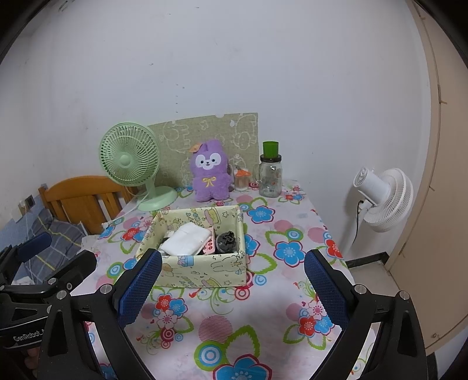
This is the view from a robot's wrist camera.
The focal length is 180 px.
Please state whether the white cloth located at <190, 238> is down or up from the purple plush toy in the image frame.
Down
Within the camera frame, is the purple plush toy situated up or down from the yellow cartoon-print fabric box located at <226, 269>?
Up
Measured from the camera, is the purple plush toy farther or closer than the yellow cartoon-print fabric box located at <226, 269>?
Farther
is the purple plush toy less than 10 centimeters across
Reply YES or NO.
NO
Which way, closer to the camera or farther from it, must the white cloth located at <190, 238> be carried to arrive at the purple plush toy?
Farther
